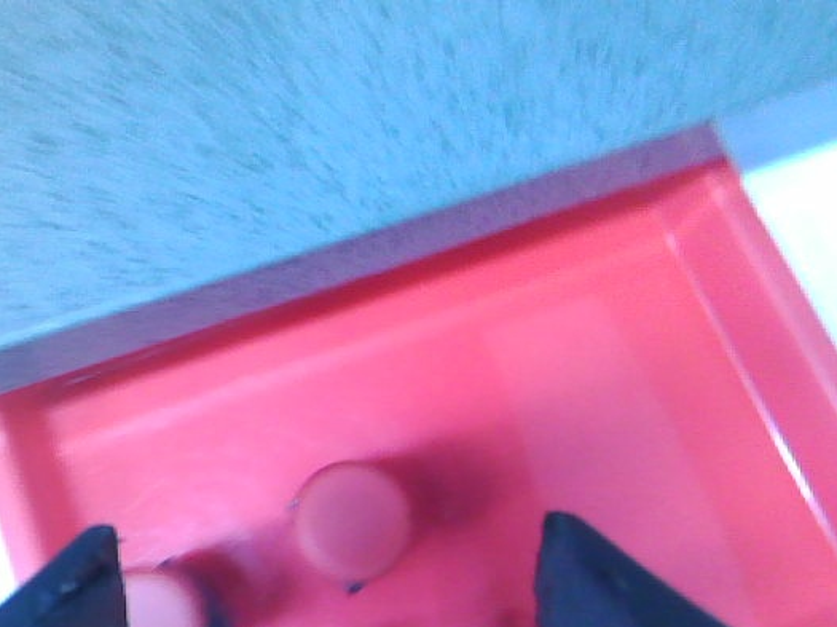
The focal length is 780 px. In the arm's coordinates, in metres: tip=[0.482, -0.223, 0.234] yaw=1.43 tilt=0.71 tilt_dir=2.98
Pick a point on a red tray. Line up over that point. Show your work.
Red tray: pixel (619, 359)
Where the gripper would land: (335, 624)
Error right in the picture ≈ 0.122 m
Error up in the picture ≈ 0.105 m
Picture right, in the arm's axes = (cos(yaw), sin(yaw)) = (cos(1.43), sin(1.43)) = (0.140, 0.990)
Picture up, in the arm's axes = (-sin(yaw), cos(yaw)) = (-0.990, 0.140)
Move = error right × picture right + error up × picture up = 0.122 × (0.140, 0.990) + 0.105 × (-0.990, 0.140) = (-0.087, 0.135) m
New position = tip + move = (0.482, -0.223) + (-0.087, 0.135) = (0.395, -0.088) m
Length of the move = √((-0.087)² + 0.135²) = 0.161 m
Lined up before the move (within 0.02 m)? 0.161 ≥ 0.02, so no
